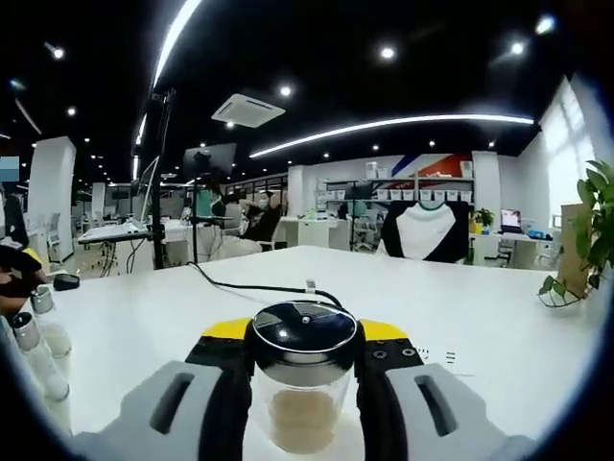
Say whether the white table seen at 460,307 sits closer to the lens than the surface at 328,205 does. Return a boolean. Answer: true
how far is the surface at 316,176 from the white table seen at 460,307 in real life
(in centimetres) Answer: 560.5 cm
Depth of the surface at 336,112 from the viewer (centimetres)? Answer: 334.2 cm
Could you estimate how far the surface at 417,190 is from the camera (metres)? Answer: 4.057 m
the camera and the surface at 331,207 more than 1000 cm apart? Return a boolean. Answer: false
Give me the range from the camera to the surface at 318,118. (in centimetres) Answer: 359.4 cm
